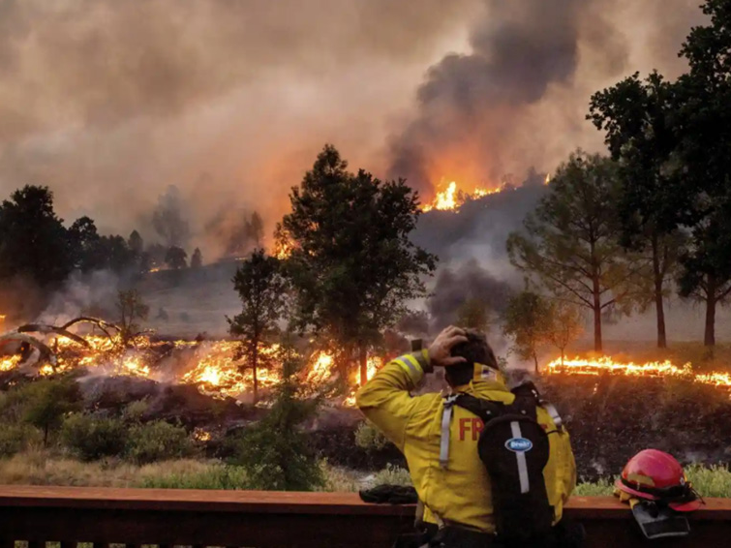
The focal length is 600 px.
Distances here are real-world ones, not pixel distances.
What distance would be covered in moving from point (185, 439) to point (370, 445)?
7145mm

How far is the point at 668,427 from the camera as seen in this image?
2293 cm

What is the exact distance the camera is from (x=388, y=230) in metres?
35.5

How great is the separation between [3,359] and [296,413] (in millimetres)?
35024

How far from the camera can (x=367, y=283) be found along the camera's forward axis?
34354 mm

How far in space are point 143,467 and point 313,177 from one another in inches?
1037

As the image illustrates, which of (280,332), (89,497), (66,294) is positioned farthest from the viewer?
(66,294)

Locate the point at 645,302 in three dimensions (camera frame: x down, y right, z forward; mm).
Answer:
(1691, 16564, 35656)

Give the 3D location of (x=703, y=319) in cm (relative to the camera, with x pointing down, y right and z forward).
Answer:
(589, 4423, 7900)

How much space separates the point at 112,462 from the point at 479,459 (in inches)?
591

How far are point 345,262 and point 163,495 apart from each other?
30.7m

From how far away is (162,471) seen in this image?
534 inches

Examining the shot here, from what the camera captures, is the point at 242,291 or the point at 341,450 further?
the point at 242,291

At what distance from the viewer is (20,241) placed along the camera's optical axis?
65.1 meters

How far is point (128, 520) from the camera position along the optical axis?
9.86ft

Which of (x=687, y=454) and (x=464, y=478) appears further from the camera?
(x=687, y=454)

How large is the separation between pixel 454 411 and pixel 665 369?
29318mm

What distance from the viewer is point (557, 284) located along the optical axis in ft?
126

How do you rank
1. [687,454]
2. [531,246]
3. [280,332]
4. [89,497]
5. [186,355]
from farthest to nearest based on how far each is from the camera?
[186,355], [531,246], [280,332], [687,454], [89,497]

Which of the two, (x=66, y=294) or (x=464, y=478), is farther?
(x=66, y=294)

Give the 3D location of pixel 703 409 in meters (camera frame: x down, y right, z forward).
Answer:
(5.21, 13.04, 23.29)

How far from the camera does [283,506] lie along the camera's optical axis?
2.93 metres

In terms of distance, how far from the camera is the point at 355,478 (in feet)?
61.1
